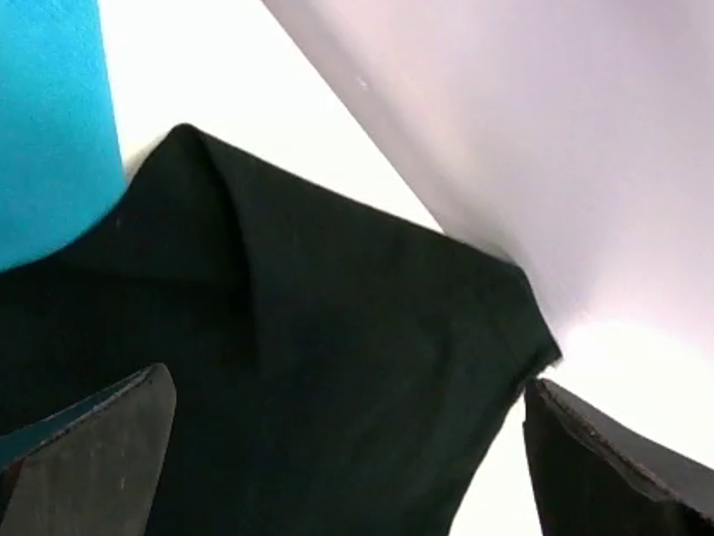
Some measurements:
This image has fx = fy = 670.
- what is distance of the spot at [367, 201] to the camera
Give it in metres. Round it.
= 0.25
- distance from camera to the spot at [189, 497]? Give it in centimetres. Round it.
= 22
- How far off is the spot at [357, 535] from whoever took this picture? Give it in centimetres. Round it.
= 26
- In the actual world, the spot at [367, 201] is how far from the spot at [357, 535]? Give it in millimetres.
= 133
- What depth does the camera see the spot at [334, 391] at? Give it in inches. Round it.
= 10
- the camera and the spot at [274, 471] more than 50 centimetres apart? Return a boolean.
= false
